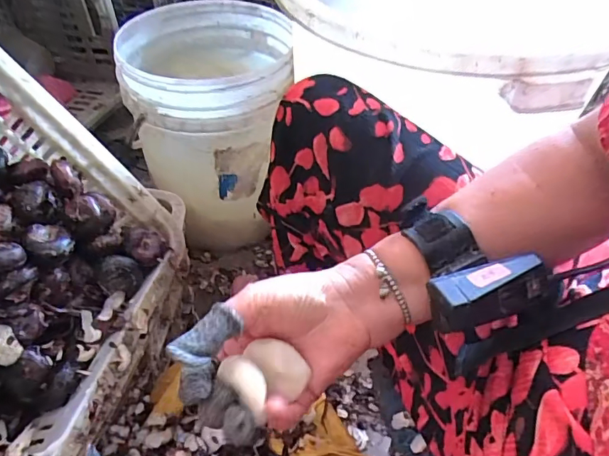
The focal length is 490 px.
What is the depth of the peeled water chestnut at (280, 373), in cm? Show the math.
Opposite edges: (256, 340), (295, 401)
Physical size ≈ 4.8 cm
Size in the image = √((295 - 256)² + (401 - 340)²) = 72 px
Distance from the camera = focal length × physical size / size in the image = 490 × 4.8 / 72 = 32.7 cm
